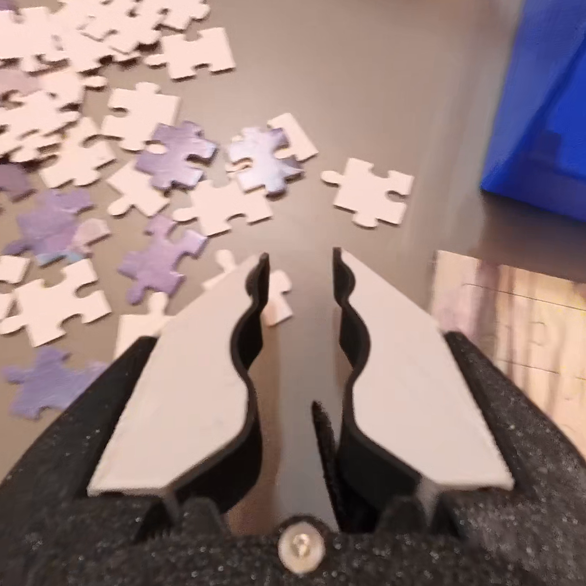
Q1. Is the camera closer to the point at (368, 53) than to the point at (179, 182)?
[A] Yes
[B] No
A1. [B] No

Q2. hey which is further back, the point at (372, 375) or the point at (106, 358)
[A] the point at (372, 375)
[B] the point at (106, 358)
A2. [B] the point at (106, 358)

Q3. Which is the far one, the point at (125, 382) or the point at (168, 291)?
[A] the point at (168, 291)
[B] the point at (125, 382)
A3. [A] the point at (168, 291)

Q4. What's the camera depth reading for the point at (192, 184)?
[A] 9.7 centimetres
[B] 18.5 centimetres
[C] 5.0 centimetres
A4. [B] 18.5 centimetres

